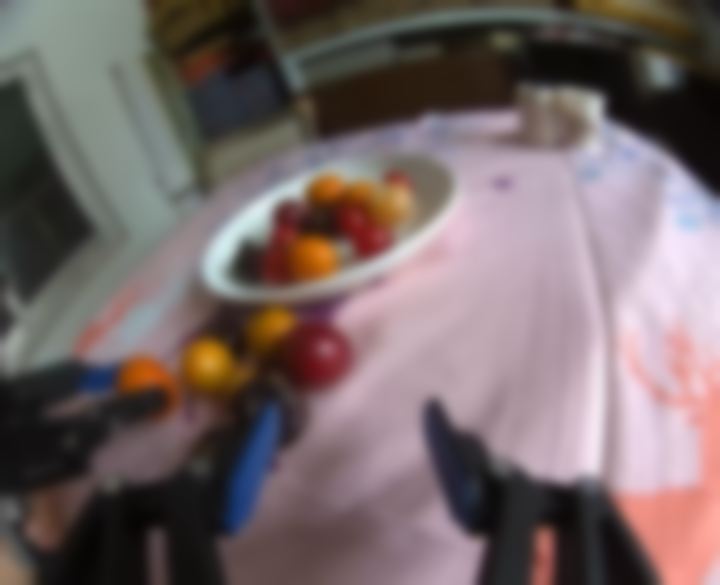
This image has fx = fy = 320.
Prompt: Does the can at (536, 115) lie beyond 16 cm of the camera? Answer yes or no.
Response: Yes

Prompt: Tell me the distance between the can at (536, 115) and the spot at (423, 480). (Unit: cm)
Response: About 45.1 cm

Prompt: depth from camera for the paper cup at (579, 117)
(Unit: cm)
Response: About 30.1 cm

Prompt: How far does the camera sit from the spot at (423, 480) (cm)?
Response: About 12.1 cm

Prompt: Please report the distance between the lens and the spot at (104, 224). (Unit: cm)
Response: About 105.8 cm

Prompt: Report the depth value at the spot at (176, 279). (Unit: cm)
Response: About 36.8 cm

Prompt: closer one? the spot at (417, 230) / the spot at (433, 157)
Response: The spot at (417, 230)

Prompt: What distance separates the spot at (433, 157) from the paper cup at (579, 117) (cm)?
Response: About 22.5 cm

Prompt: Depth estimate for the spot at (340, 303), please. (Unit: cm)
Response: About 22.8 cm

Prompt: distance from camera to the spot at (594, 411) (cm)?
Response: About 11.4 cm

